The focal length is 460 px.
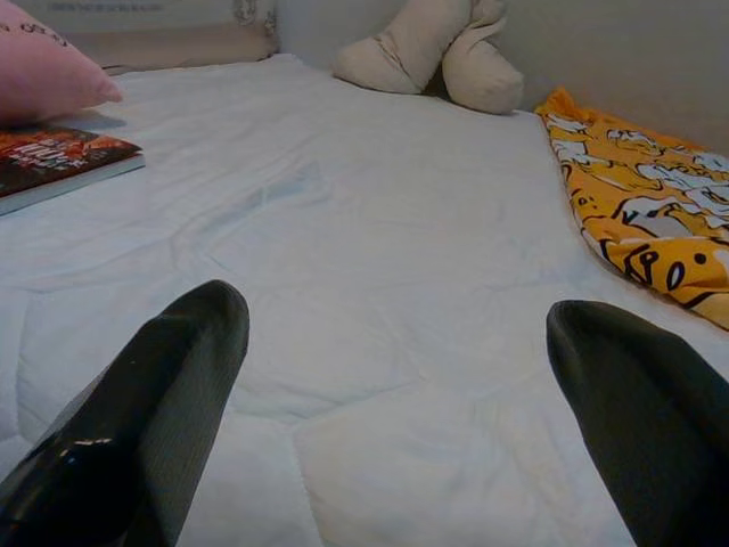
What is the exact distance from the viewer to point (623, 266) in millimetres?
478

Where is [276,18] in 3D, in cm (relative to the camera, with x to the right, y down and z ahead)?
(-25.6, -74.8, 138.3)

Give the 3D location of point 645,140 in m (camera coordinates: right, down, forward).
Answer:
(0.650, -0.295, 1.059)

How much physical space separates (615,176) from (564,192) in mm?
157

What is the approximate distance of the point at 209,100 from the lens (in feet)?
2.591

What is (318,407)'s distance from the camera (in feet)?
0.904

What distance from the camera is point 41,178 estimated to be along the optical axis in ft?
1.350

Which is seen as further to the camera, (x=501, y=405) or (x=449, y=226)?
(x=449, y=226)

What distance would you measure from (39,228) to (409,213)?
34.8 centimetres

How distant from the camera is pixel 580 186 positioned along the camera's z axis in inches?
26.47

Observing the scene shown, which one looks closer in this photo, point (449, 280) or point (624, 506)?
point (624, 506)

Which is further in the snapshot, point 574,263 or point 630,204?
point 630,204

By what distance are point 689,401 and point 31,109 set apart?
0.624 metres

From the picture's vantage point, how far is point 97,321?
11.92 inches

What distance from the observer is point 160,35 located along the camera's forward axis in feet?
3.187

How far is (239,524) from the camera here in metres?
0.238

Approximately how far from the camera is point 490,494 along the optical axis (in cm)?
24.8

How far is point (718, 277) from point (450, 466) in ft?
1.098

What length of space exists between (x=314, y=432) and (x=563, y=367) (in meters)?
0.192

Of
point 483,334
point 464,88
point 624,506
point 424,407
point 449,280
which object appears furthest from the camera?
point 464,88

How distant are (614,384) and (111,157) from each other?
508mm

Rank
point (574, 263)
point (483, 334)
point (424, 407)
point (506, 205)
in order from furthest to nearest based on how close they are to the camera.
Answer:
point (506, 205), point (574, 263), point (483, 334), point (424, 407)

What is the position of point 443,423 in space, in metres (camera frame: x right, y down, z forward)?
(0.049, 0.092, 0.277)
